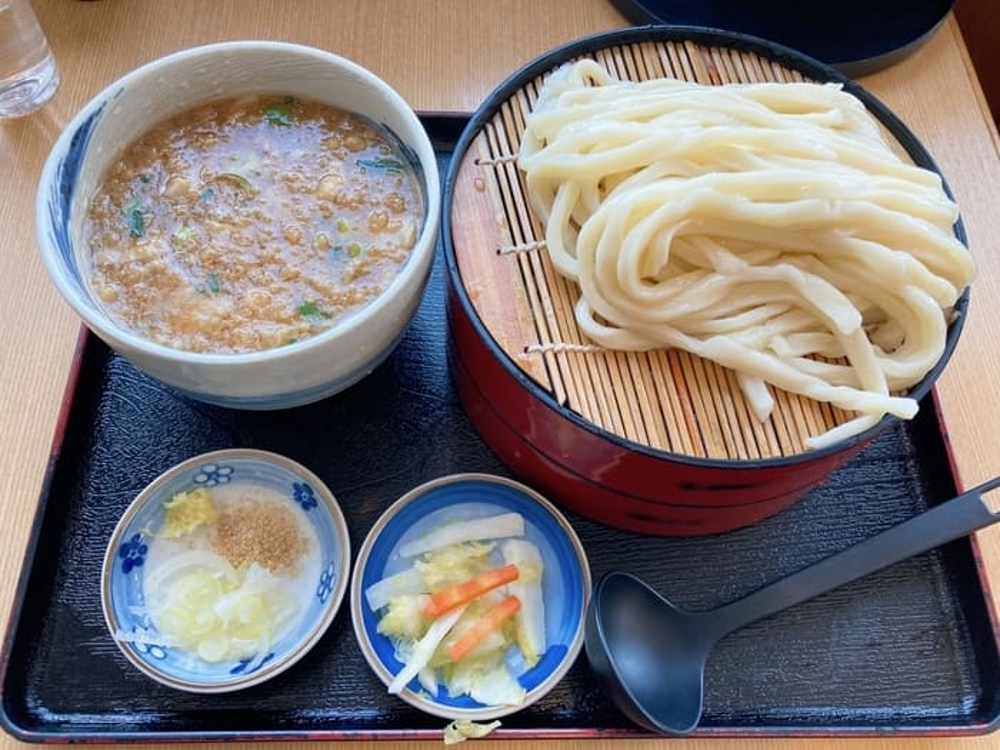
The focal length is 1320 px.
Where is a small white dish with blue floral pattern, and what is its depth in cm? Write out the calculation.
Location: (145, 540)
Opposite edges: (119, 646), (330, 495)
Span in the image = sqrt((330 - 119)^2 + (646 - 495)^2) = 259 px
Actual span ≈ 10.2 cm
Distance = focal length * actual span / span in the image = 1320 * 10.2 / 259 = 52.0 cm
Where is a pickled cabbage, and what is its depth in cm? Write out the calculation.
Location: (447, 627)
Opposite edges: (456, 739), (479, 519)
Span in the image = sqrt((479 - 456)^2 + (739 - 519)^2) = 221 px
Actual span ≈ 8.6 cm
Distance = focal length * actual span / span in the image = 1320 * 8.6 / 221 = 51.4 cm
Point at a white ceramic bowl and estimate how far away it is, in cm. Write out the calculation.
Location: (190, 90)
Opposite edges: (116, 82), (370, 370)
Span in the image = sqrt((370 - 116)^2 + (370 - 82)^2) = 384 px
Actual span ≈ 15.1 cm
Distance = focal length * actual span / span in the image = 1320 * 15.1 / 384 = 51.9 cm
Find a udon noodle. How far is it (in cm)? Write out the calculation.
Location: (746, 236)
Opposite edges: (527, 129), (943, 326)
Span in the image = sqrt((943 - 527)^2 + (326 - 129)^2) = 460 px
Actual span ≈ 17.3 cm
Distance = focal length * actual span / span in the image = 1320 * 17.3 / 460 = 49.6 cm
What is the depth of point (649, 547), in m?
0.546
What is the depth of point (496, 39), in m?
0.704
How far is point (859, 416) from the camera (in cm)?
48.6
